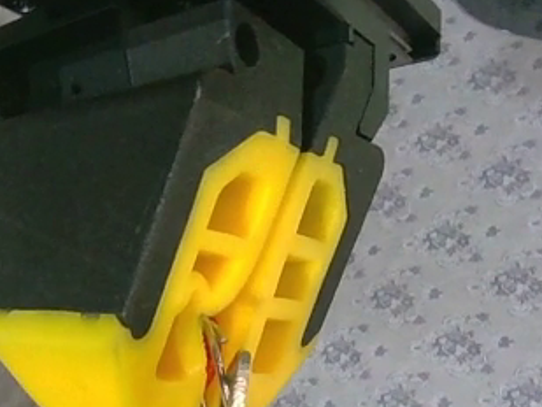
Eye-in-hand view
How far into the scene is pixel column 446, row 42, counting from the camera?
A) 85.1 cm
B) 29.4 cm
C) 144.7 cm
D) 50.0 cm
A
How far into the scene is pixel column 265, row 260, counting from the camera?
A) 11.2 cm
B) 2.4 cm
C) 5.2 cm
A
Pixel column 174, row 188 — depth?
A) 9.1 cm
B) 17.8 cm
A
camera to pixel column 204, row 360 distance pls
A) 2.5 cm
B) 1.2 cm
C) 10.6 cm
D) 5.1 cm
C
Out of pixel column 209, row 65 and pixel column 470, row 185, which is closer in?
A) pixel column 470, row 185
B) pixel column 209, row 65
B
How far away does pixel column 230, row 395 sit from the point where this was shot?
A) 16.3 cm
B) 9.7 cm
C) 5.7 cm
D) 27.5 cm
B
